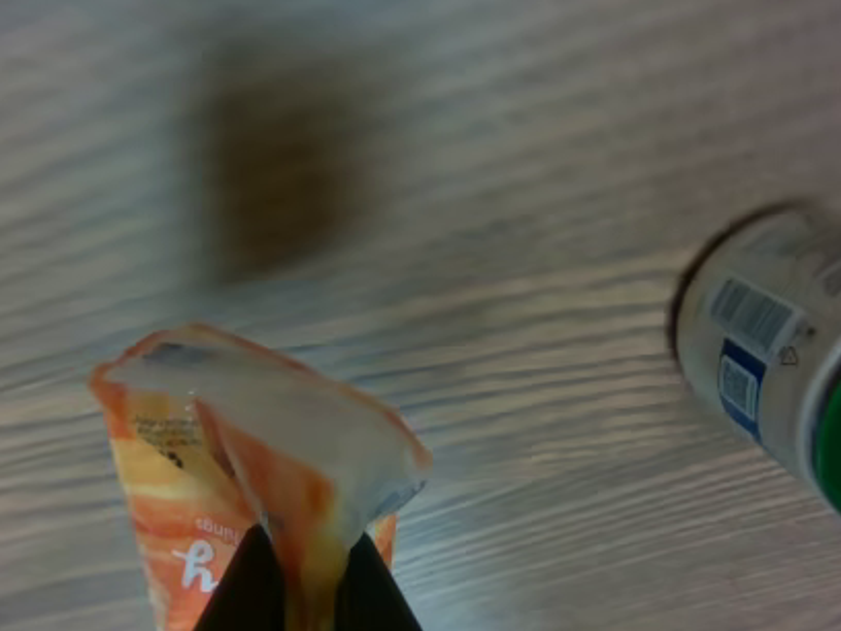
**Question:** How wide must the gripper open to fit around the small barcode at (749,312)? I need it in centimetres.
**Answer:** Around 1.2 cm.

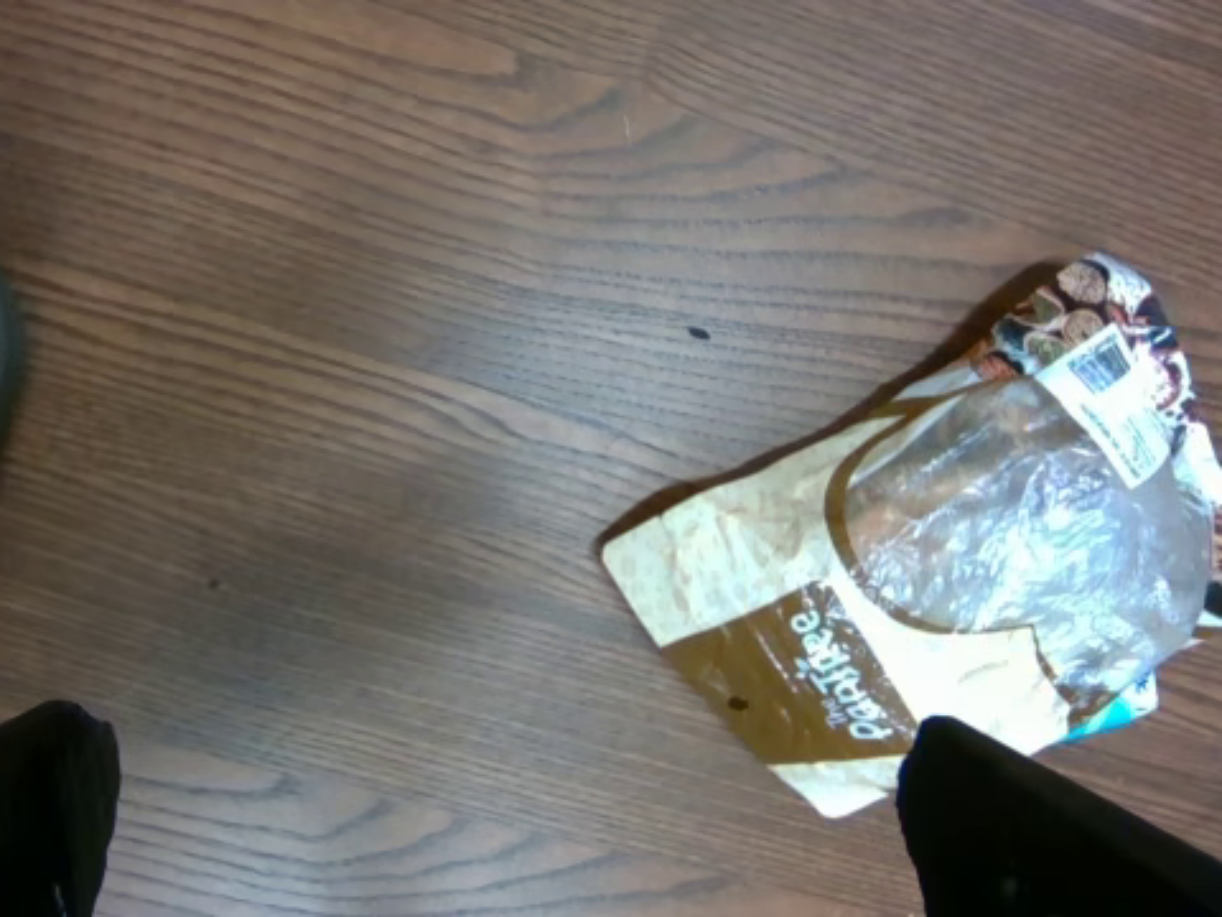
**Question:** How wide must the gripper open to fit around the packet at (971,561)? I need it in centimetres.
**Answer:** Around 12.9 cm.

